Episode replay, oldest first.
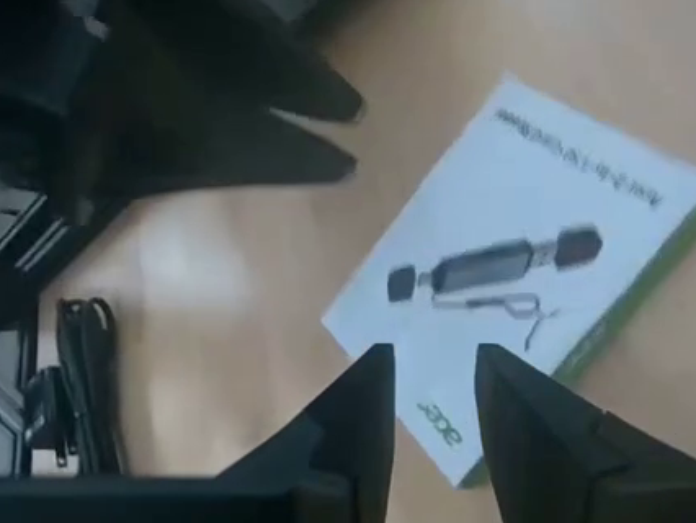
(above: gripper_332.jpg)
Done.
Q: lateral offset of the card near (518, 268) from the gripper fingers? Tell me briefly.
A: From here, 1.2 inches right.
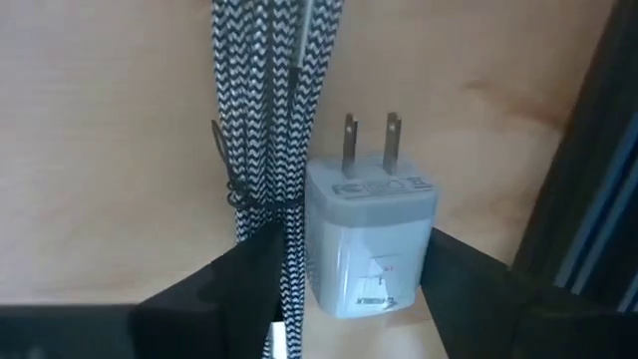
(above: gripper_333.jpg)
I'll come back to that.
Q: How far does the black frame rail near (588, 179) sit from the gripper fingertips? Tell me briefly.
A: 3.8 inches.
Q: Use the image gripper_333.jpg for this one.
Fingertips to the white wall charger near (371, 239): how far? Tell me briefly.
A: 1.2 inches, roughly.
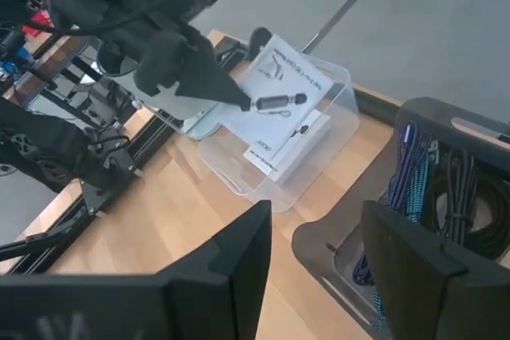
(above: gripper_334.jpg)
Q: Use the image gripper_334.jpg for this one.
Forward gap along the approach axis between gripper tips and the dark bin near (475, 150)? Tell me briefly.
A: Around 6.8 inches forward.
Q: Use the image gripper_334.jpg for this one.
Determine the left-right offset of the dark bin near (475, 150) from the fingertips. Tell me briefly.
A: Best guess: 6.6 inches right.
